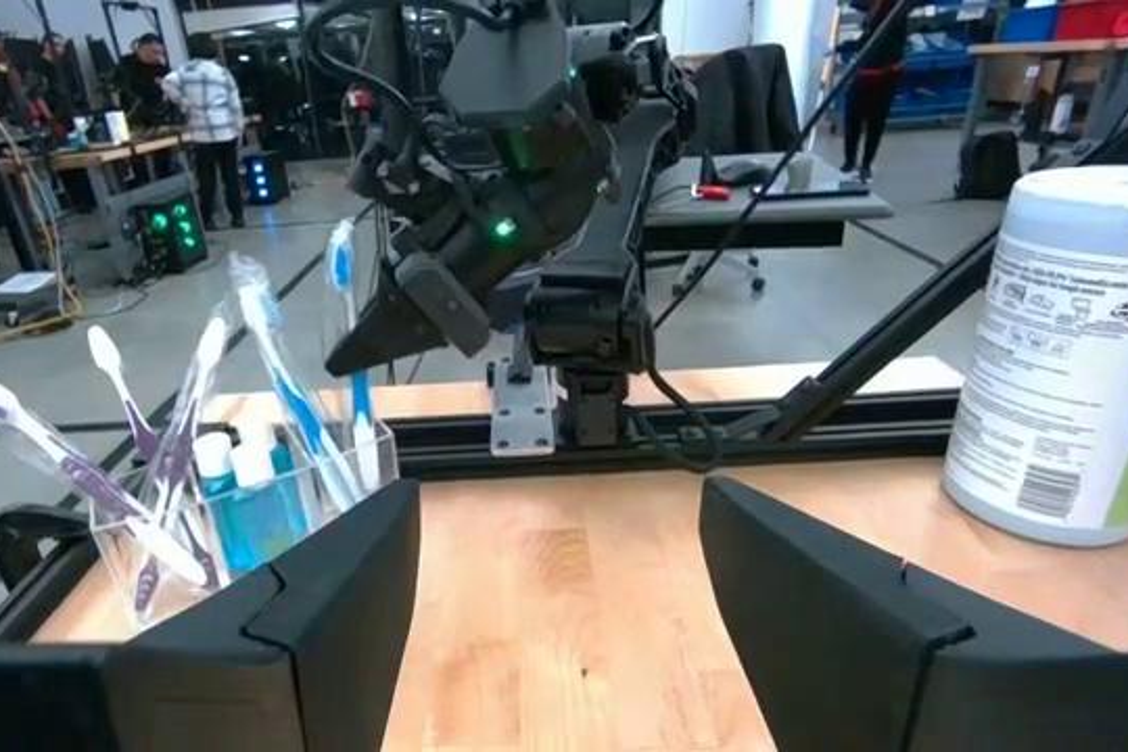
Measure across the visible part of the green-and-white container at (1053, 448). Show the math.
Actual size ≈ 22.1 cm
Edge pixels: (1049, 172), (1049, 542)
Size in the image = 542 − 172 = 370 px
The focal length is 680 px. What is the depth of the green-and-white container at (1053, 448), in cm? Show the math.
Distance = focal length × actual size / size in the image = 680 × 22.1 / 370 = 40.6 cm
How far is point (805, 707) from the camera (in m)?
0.077
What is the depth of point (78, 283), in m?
4.203
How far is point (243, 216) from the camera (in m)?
5.347
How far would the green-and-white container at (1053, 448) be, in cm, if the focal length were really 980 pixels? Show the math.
Distance = focal length × actual size / size in the image = 980 × 22.1 / 370 = 58.5 cm
